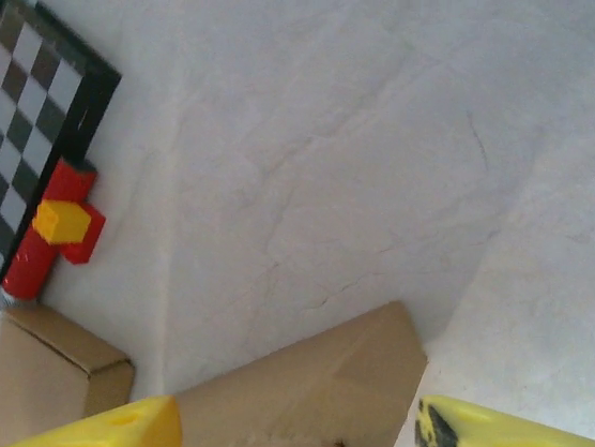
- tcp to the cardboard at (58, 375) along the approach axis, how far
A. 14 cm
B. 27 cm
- B
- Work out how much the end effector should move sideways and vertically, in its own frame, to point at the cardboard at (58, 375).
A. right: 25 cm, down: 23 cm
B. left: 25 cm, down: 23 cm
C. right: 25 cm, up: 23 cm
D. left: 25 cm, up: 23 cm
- B
